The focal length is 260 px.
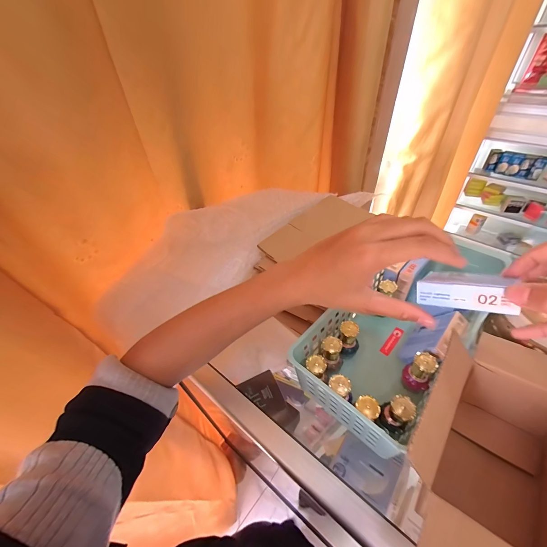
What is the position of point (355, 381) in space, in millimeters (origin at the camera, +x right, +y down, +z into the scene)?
(163, 214, 523)

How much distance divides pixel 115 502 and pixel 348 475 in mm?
293

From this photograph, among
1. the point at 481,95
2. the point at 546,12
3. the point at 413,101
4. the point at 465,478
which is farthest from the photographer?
the point at 546,12

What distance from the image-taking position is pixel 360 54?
1.403 feet

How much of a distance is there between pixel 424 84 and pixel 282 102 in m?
0.492

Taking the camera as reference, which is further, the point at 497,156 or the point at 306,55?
the point at 497,156

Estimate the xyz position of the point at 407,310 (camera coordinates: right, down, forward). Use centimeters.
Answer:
(11.2, 3.1, 22.2)

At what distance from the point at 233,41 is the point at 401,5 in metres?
0.312

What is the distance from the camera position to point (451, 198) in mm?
1259

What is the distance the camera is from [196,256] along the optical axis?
439mm

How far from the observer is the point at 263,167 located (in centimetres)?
59.6

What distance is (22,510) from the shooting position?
0.559 ft

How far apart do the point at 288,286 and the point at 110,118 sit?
1.284ft

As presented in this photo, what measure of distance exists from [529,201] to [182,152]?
1642 millimetres

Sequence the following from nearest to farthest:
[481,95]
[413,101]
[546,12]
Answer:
[413,101]
[481,95]
[546,12]

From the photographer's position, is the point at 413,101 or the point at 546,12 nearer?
the point at 413,101

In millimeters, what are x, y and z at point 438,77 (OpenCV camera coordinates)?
(436, -517, 697)

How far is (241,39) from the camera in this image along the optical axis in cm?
41.4

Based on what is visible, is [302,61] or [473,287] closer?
[473,287]

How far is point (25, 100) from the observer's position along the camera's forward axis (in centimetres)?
24.4

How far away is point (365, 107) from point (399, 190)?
0.536m

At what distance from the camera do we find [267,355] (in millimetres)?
629

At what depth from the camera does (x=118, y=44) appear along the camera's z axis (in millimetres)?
313
